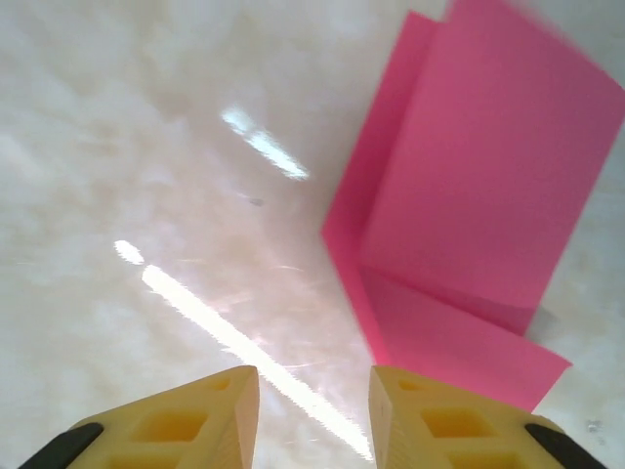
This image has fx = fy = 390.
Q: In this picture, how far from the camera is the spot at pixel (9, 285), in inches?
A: Somewhere near 6.6 inches.
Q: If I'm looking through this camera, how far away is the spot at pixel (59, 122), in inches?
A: The spot at pixel (59, 122) sits about 6.2 inches away.
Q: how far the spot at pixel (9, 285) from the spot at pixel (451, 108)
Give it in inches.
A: ~8.0 inches
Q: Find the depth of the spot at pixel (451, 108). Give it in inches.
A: The spot at pixel (451, 108) sits about 6.0 inches away.
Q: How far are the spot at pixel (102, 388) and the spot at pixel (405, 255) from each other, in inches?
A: About 5.8 inches, straight-line.
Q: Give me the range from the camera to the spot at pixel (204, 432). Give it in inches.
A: It's about 2.4 inches away.
